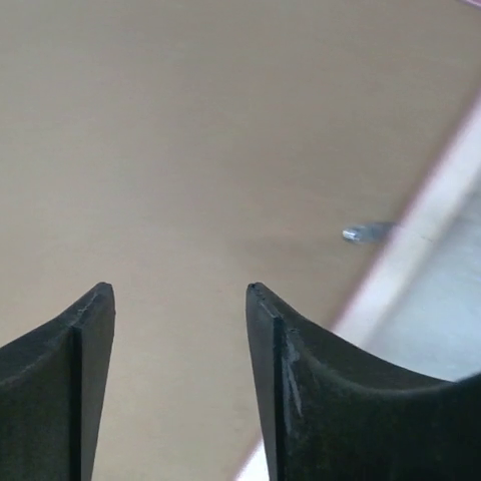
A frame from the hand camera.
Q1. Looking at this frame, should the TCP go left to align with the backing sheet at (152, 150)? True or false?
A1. True

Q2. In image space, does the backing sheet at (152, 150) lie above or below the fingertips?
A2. Above

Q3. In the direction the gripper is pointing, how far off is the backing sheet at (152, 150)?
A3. About 4.4 inches

